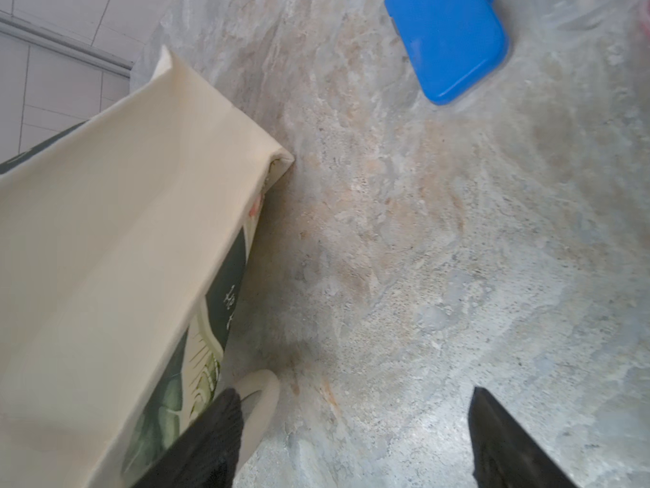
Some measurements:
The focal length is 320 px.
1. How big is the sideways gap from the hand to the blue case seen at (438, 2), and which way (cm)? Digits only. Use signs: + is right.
+5.2
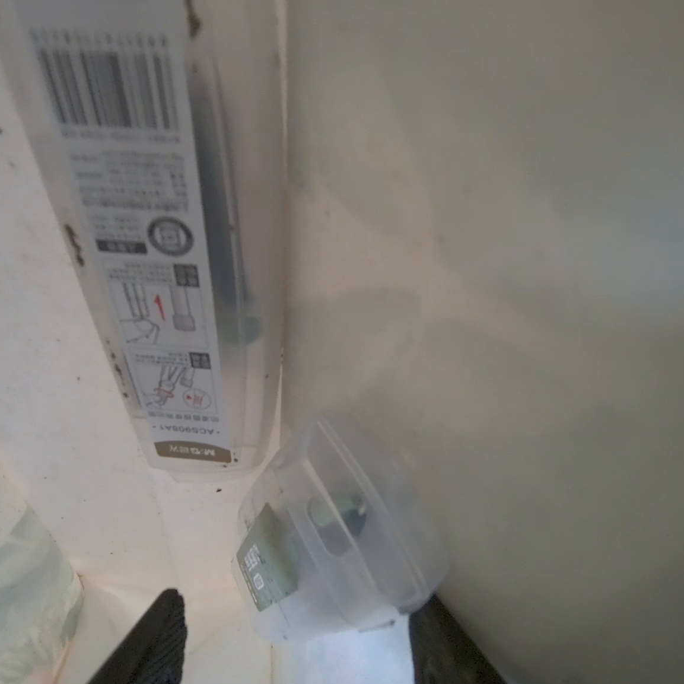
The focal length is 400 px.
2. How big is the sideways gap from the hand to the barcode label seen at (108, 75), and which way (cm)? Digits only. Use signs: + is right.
-2.6
